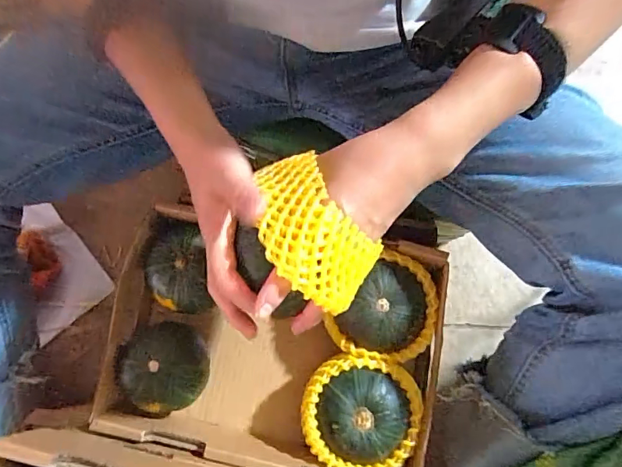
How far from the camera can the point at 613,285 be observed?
0.32m

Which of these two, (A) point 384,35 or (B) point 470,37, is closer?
(B) point 470,37

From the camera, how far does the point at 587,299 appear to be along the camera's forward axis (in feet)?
1.09

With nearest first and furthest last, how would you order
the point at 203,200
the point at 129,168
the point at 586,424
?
the point at 203,200
the point at 586,424
the point at 129,168

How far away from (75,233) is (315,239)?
1.686ft

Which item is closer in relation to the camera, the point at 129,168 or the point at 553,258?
the point at 553,258

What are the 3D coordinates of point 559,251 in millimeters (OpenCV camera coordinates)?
(190, 14, 344)

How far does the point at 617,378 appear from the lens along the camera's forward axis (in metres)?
0.34

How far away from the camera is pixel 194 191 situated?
1.109 feet

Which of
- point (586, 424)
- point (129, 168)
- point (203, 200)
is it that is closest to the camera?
point (203, 200)

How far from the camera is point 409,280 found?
1.437ft

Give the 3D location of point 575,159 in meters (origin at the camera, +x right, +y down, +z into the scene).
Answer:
(0.206, -0.058, 0.350)

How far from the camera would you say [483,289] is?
2.090ft

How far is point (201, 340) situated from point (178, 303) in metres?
0.04

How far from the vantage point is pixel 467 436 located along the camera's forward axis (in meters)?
0.43

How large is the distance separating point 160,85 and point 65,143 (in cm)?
13.6

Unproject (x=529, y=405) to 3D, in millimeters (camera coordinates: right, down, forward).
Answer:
(189, 148, 388)

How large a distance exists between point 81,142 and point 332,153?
0.26 meters

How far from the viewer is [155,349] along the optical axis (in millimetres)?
439

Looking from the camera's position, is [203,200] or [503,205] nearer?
[203,200]

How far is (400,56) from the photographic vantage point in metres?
0.40

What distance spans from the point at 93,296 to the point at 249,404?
12.64 inches

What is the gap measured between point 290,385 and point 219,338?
0.301ft
